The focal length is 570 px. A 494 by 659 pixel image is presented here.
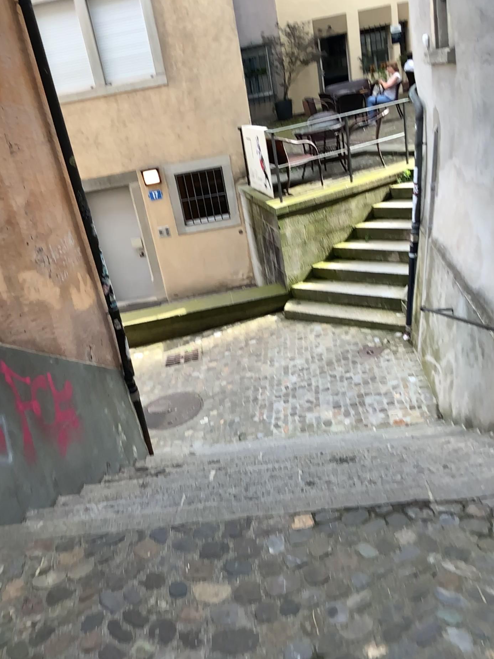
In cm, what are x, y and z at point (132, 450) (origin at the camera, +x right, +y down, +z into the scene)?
(-92, 97, 459)

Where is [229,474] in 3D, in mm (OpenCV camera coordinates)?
(-96, 782, 3095)

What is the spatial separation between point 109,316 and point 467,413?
9.43 ft

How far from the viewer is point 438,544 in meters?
2.02

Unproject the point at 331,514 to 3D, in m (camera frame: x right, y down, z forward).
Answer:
(0.33, 0.73, 2.25)

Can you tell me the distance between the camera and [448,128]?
4.28m

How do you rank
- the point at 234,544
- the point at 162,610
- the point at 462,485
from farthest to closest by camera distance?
the point at 462,485 → the point at 234,544 → the point at 162,610

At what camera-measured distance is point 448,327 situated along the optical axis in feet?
14.1

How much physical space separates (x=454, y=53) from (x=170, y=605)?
392 centimetres

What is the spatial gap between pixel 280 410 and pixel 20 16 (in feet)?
11.3

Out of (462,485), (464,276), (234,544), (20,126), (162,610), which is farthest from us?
(464,276)

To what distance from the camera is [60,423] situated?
130 inches

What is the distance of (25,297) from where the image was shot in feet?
10.4

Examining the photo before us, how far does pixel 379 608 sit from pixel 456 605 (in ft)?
0.76

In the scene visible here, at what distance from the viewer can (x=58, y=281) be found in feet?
11.9

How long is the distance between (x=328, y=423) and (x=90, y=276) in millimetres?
2179

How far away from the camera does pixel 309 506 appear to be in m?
2.29

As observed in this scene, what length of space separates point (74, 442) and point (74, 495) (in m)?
0.54

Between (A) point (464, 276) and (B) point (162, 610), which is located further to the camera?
(A) point (464, 276)

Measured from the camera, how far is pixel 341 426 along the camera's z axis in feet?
14.8

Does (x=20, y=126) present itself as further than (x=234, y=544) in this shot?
Yes

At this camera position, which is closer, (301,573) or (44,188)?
(301,573)

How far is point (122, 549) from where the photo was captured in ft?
7.27
